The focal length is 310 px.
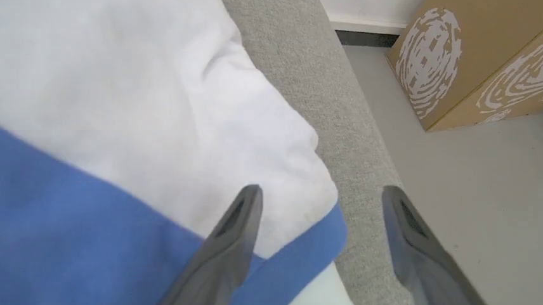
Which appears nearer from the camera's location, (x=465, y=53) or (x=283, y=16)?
(x=283, y=16)

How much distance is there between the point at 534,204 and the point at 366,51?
0.61m

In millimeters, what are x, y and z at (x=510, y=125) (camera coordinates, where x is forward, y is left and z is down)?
(832, -709, -81)

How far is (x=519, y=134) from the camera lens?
32.48 inches

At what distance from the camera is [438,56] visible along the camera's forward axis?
650mm

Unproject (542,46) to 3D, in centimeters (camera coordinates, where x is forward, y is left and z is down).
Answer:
(47.3, -47.0, -18.7)

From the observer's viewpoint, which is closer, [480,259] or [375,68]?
[480,259]

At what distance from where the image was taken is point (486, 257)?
0.61 m

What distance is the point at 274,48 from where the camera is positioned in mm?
205

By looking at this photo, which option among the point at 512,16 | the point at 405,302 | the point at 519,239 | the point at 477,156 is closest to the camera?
the point at 405,302

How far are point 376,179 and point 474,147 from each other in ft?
2.48

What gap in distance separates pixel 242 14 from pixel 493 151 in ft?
2.76

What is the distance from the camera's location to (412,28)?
28.25 inches

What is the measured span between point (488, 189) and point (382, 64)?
0.43 m

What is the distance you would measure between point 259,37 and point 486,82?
1.808 feet

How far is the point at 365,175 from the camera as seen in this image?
0.18 meters

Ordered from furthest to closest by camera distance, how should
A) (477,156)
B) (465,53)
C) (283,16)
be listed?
1. (477,156)
2. (465,53)
3. (283,16)

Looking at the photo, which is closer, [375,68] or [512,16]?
[512,16]

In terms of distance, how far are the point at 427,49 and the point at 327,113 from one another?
62.7 centimetres

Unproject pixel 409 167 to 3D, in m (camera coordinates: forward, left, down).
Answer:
(0.687, -0.317, 0.036)

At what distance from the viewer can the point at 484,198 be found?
0.69 m

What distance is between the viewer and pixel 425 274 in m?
0.07

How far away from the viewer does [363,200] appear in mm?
168
